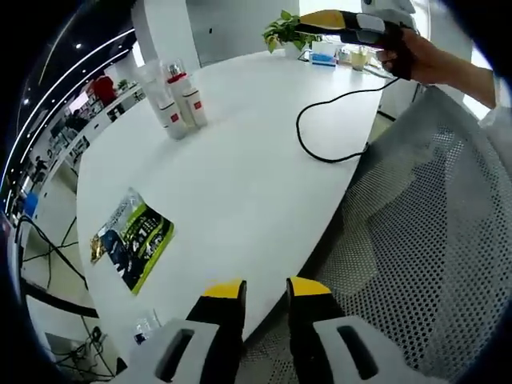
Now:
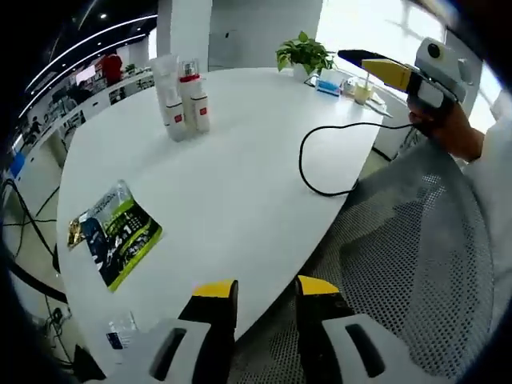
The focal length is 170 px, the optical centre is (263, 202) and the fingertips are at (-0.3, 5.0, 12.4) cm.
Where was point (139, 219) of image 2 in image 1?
[152, 221]
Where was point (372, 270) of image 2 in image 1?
[399, 237]
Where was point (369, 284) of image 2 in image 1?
[397, 252]
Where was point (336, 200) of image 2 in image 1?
[345, 167]
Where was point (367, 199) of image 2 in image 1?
[379, 161]
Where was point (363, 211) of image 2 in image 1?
[376, 174]
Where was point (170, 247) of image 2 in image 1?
[183, 243]
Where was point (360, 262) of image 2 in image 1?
[385, 229]
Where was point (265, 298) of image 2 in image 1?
[280, 286]
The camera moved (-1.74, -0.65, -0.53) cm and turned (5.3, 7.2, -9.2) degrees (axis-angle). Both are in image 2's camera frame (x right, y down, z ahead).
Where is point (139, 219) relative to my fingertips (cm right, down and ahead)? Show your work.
Match in image 1: (152, 221)
Lens distortion: too large to triangulate
Estimated depth: about 18.0 cm
Right of the camera: about -16.5 cm
Down from the camera: about 2.3 cm
Offset = (right, down, depth) - fingertips = (-16.5, 2.3, 18.0) - (-0.3, 5.0, 12.4) = (-16.2, -2.7, 5.6) cm
Between the fingers? no
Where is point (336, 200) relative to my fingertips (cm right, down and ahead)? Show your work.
Match in image 1: (345, 167)
Lens distortion: too large to triangulate
Estimated depth: about 24.7 cm
Right of the camera: about 11.3 cm
Down from the camera: about -0.3 cm
Offset = (right, down, depth) - fingertips = (11.3, -0.3, 24.7) - (-0.3, 5.0, 12.4) = (11.6, -5.3, 12.3) cm
Between the fingers? no
